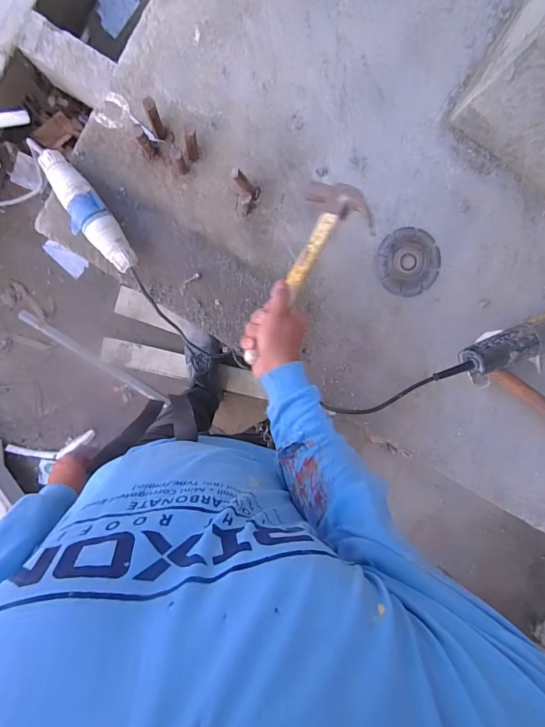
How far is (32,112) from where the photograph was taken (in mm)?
1200

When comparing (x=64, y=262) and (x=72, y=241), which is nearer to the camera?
(x=72, y=241)

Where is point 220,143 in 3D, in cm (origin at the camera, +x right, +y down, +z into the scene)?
(-8.0, -33.4, 59.8)

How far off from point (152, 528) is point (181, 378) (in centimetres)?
111.6

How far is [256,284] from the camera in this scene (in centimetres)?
63.3

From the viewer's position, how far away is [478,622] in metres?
0.25

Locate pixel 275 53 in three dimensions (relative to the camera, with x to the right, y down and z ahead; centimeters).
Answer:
(0.5, -45.9, 58.4)

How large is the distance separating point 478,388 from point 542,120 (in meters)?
0.38

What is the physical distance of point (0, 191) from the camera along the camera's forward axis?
1290 mm

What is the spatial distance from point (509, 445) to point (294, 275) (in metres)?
0.48

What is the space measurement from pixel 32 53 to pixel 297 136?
0.95 metres

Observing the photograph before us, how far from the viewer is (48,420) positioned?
139.7 centimetres

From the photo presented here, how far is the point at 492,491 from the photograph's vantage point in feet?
2.25

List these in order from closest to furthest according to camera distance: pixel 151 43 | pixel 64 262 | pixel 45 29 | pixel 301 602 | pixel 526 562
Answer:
pixel 301 602 < pixel 151 43 < pixel 45 29 < pixel 64 262 < pixel 526 562

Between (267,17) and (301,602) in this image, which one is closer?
(301,602)

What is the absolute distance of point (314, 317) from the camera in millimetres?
642

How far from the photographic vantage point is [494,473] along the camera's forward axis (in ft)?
2.26

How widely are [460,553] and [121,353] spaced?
141.2 cm

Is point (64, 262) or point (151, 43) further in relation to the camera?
point (64, 262)

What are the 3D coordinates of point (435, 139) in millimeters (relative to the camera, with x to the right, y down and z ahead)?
(250, -343, 603)

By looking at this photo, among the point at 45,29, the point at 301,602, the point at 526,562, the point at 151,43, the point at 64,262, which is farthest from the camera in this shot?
the point at 526,562

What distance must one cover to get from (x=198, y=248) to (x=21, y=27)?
97.5cm

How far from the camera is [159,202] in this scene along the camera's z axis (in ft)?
2.01
